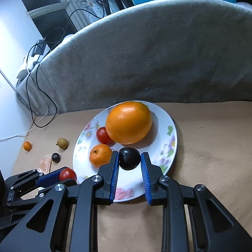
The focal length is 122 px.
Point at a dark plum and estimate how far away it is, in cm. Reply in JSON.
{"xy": [129, 158], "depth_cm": 11.5}
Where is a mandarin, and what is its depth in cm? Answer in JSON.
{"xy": [100, 157], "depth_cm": 17.7}
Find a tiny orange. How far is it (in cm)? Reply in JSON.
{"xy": [27, 146], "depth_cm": 33.5}
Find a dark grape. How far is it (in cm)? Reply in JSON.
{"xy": [56, 157], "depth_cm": 24.6}
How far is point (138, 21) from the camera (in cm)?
12.0
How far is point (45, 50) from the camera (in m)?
0.309
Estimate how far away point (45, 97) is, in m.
0.336
